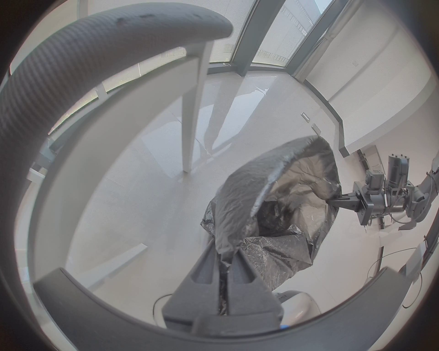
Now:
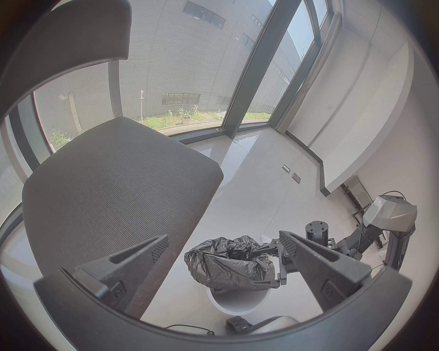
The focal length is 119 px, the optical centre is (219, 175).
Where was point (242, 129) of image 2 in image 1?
[254, 68]
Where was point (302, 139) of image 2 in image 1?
[322, 92]
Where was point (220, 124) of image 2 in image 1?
[228, 59]
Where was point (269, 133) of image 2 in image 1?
[286, 78]
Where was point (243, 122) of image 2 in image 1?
[254, 61]
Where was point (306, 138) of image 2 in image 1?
[326, 92]
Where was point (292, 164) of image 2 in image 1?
[311, 114]
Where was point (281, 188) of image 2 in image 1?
[301, 137]
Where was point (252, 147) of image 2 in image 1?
[267, 88]
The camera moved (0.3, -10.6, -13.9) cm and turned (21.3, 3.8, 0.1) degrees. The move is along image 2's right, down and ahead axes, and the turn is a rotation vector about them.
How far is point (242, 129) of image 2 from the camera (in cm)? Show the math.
Same point in image 1: (254, 68)
Lens distortion: too large to triangulate
Estimated depth ≈ 150.0 cm
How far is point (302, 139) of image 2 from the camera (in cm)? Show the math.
Same point in image 1: (322, 92)
Lens distortion: too large to triangulate
Estimated depth ≈ 216.3 cm
